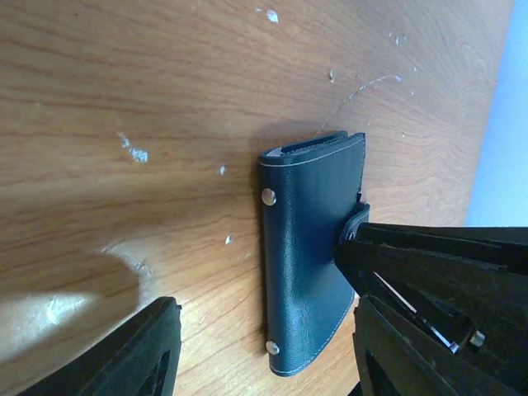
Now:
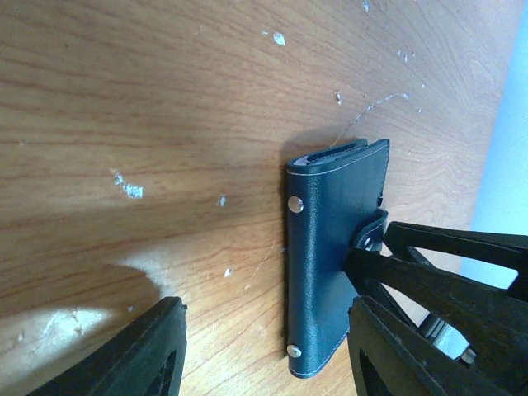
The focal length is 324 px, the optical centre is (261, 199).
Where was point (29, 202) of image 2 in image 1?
[45, 159]
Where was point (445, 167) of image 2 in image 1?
[440, 151]
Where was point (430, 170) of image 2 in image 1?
[424, 153]
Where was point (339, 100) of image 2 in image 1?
[332, 78]
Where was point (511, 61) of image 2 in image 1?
[505, 48]
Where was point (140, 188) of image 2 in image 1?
[145, 152]
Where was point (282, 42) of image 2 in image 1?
[275, 19]
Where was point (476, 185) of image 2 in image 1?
[472, 172]
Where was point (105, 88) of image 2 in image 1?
[111, 56]
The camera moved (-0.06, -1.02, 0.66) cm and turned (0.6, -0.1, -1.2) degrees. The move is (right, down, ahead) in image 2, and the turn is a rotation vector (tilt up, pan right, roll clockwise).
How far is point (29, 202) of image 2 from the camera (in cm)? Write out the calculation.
Match in image 1: (45, 159)
Lens distortion: small
Without the rotation = (45, 159) rotated by (-0.6, 0.1, 1.2) degrees = (47, 158)
Parallax in y = 158 - 202 = -44 px
Pixels from centre = 158 - 199 = -41 px
Depth = (focal length * move down - pixels from centre * move ahead) / parallax = (324 * (-1.02) - (-41) * 0.66) / (-44) = (-330.48 - (-27.06)) / (-44) = -303.42 / (-44) = 6.9 cm
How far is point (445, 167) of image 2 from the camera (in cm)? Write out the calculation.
Match in image 1: (440, 151)
Lens distortion: small
Without the rotation = (440, 151) rotated by (-0.6, 0.1, 1.2) degrees = (441, 158)
Parallax in y = 158 - 167 = -9 px, too small to triangulate
Depth: about 34.5 cm
